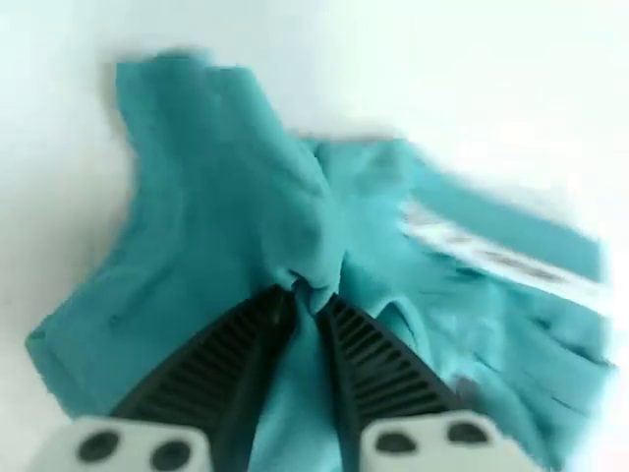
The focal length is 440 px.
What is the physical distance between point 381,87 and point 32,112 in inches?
4.73

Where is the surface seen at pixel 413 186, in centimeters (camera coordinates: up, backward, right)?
(1.8, -16.0, 3.2)

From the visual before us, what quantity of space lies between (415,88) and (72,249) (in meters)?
0.14

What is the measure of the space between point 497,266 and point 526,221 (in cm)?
2.2

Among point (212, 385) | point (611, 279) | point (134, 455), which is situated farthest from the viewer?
point (611, 279)

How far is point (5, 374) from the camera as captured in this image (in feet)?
0.54

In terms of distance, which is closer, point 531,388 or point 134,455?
point 134,455

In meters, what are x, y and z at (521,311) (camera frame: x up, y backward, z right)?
(-0.028, -0.169, 0.075)

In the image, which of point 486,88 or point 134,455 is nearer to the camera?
point 134,455

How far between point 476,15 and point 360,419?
14.4 cm

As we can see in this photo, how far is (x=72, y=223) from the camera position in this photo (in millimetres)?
158

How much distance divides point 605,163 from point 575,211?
0.072 ft

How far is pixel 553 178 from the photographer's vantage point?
0.17 metres

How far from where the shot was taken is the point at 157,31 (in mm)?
149

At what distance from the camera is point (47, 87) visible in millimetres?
148

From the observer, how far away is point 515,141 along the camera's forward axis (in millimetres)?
170

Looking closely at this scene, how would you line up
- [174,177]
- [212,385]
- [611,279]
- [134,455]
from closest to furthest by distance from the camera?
[134,455] → [212,385] → [174,177] → [611,279]

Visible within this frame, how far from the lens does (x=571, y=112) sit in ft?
0.56

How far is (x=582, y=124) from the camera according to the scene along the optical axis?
0.17m

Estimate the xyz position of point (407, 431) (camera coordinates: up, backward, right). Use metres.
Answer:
(-0.034, -0.077, 0.014)

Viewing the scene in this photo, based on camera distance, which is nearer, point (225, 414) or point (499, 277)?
point (225, 414)

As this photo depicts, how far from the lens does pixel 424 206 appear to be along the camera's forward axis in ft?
0.53
